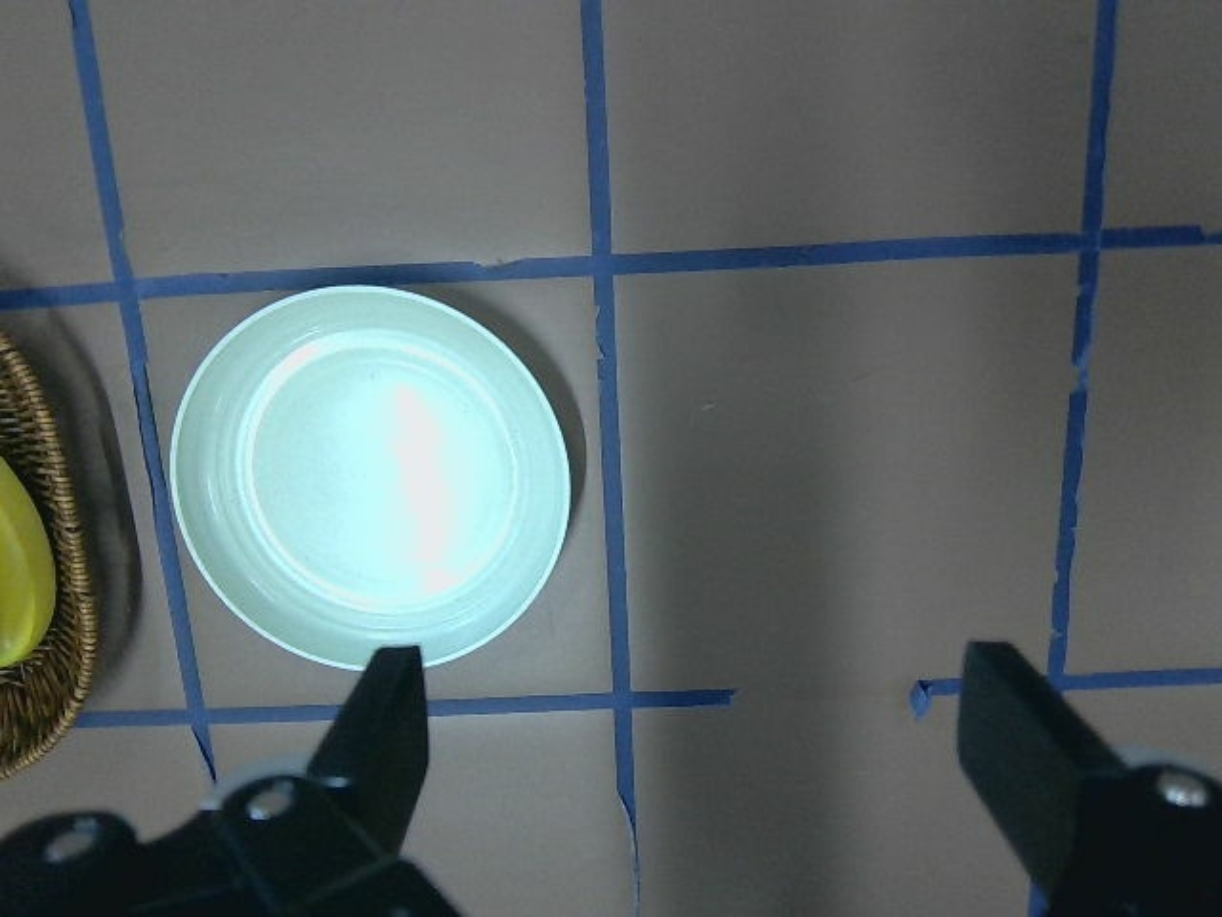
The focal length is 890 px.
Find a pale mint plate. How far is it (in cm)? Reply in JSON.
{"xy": [371, 463], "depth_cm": 45.7}
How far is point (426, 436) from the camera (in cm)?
45.3
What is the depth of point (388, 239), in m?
0.438
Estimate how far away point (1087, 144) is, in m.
0.427
